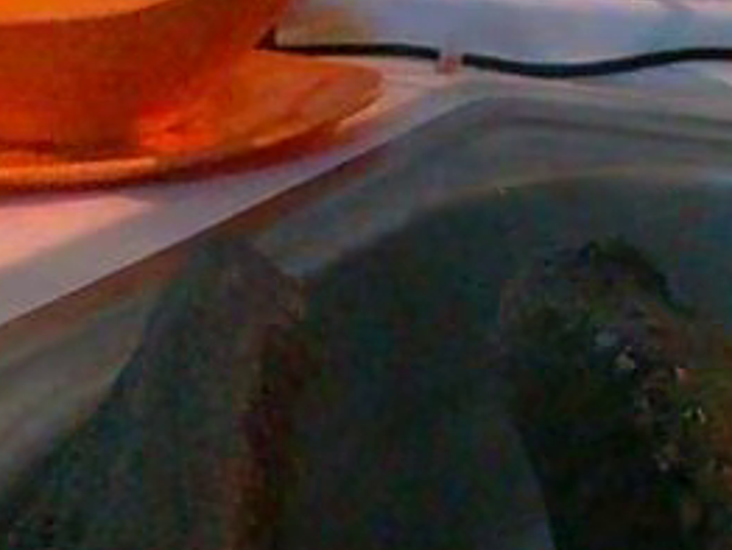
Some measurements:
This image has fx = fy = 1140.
the surface at (599, 76) observed depth: 48cm
the surface at (495, 138) → the surface at (691, 233) length: 8cm
nearer item, the surface at (375, 9) vs the surface at (319, 113): the surface at (319, 113)
lens-to-surface at (691, 233) distance: 38cm
the surface at (155, 43) camera distance: 35cm
